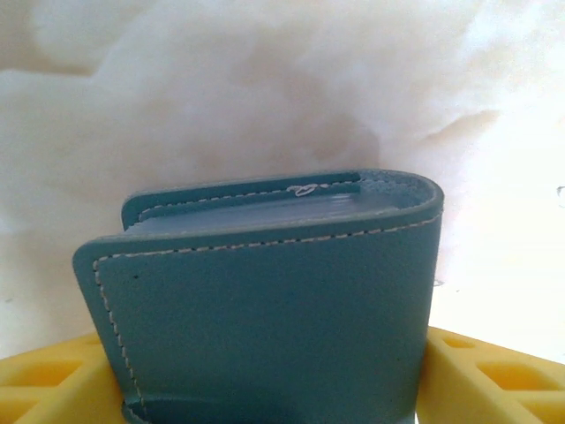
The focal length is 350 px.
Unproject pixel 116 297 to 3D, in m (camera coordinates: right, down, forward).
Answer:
(-0.029, 0.015, 0.063)

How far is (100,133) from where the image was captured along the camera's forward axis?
0.249 ft

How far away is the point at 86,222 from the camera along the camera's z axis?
82mm

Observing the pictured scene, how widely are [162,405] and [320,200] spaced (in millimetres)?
58

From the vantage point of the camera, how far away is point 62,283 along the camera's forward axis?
0.087 metres

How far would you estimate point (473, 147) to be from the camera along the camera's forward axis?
0.094m

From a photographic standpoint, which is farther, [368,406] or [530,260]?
[530,260]

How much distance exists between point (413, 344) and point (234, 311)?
0.040 m

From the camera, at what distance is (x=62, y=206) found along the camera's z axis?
8.0 centimetres

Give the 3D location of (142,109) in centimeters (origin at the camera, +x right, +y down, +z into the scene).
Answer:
(-2.9, -2.3, 7.6)

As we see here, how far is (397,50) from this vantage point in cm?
8.1

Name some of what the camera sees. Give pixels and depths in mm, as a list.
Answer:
- card holder (265, 327): 68 mm

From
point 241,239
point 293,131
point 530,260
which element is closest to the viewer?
point 241,239

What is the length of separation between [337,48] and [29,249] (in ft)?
0.283

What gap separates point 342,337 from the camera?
71 millimetres

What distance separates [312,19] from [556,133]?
0.253ft

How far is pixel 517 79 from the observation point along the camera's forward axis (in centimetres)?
8.9

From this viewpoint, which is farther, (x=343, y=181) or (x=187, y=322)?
(x=343, y=181)
